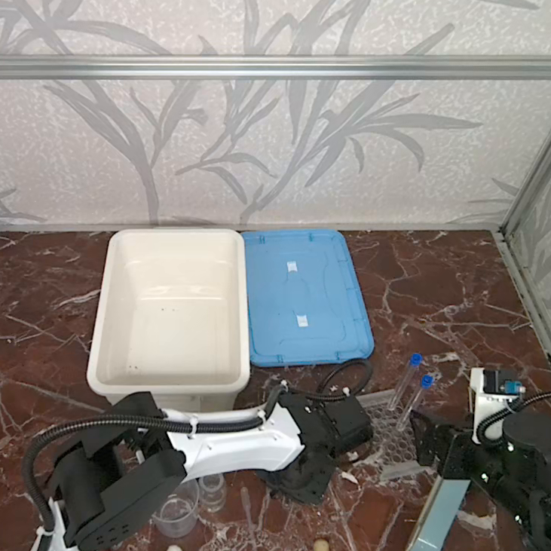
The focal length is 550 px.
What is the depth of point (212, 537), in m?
0.829
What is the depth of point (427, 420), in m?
0.705
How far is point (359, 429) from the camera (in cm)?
71.7
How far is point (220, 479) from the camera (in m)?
0.806
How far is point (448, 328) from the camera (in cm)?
107.5
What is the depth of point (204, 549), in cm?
81.9
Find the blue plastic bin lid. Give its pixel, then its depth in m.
(319, 316), 1.080 m
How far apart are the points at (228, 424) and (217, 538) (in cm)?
35.8
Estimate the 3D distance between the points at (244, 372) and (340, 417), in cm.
16.3
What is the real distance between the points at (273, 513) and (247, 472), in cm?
7.3
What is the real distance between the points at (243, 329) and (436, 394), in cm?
38.8
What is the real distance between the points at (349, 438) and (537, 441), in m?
0.225
